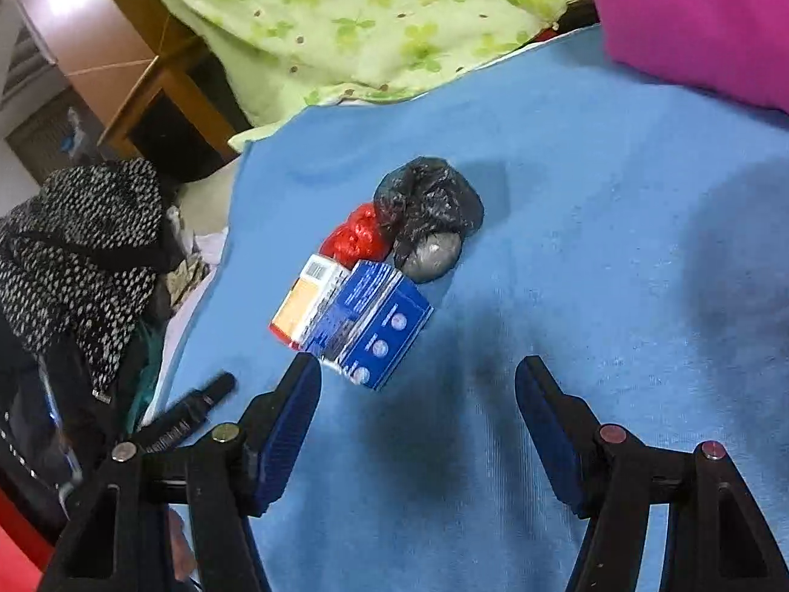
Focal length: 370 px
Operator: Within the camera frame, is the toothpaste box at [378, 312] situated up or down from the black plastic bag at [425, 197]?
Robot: down
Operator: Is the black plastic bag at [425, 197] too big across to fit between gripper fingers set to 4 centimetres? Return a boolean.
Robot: true
